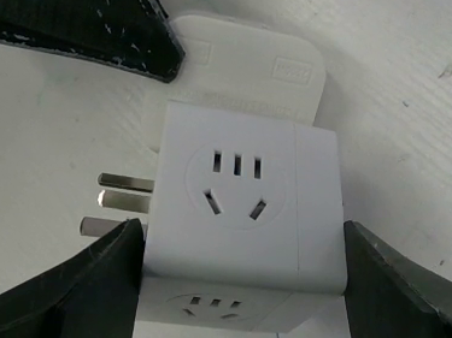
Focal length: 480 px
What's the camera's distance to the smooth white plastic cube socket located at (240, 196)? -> 5.4 inches
